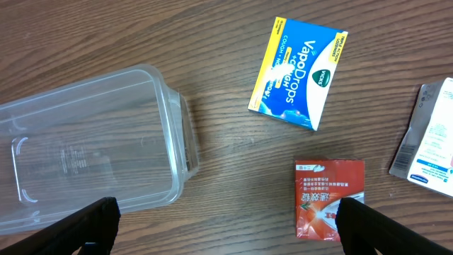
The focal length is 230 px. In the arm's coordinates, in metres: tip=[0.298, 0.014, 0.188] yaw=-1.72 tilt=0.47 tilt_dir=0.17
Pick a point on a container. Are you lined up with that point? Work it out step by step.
Container: pixel (98, 139)
Where the gripper would land: (250, 157)
Error right in the picture ≈ -0.222 m
Error up in the picture ≈ 0.020 m
Picture right, in the arm's axes = (cos(yaw), sin(yaw)) = (cos(-1.72), sin(-1.72)) = (-0.149, -0.989)
Picture up, in the arm's axes = (-sin(yaw), cos(yaw)) = (0.989, -0.149)
Move = error right × picture right + error up × picture up = -0.222 × (-0.149, -0.989) + 0.020 × (0.989, -0.149) = (0.053, 0.217) m
New position = tip + move = (0.298, 0.014) + (0.053, 0.217) = (0.351, 0.231) m
Distance to move = √(0.053² + 0.217²) = 0.223 m
Lined up (within 0.02 m)? 0.223 ≥ 0.02, so no
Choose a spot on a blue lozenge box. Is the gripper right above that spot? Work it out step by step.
Blue lozenge box: pixel (306, 45)
Where the gripper would land: (250, 157)
Error right in the picture ≈ 0.064 m
Error up in the picture ≈ 0.129 m
Picture right, in the arm's axes = (cos(yaw), sin(yaw)) = (cos(-1.72), sin(-1.72)) = (-0.149, -0.989)
Picture up, in the arm's axes = (-sin(yaw), cos(yaw)) = (0.989, -0.149)
Move = error right × picture right + error up × picture up = 0.064 × (-0.149, -0.989) + 0.129 × (0.989, -0.149) = (0.118, -0.083) m
New position = tip + move = (0.298, 0.014) + (0.118, -0.083) = (0.416, -0.069) m
Distance to move = √(0.118² + (-0.083)²) = 0.144 m
Lined up (within 0.02 m)? 0.144 ≥ 0.02, so no
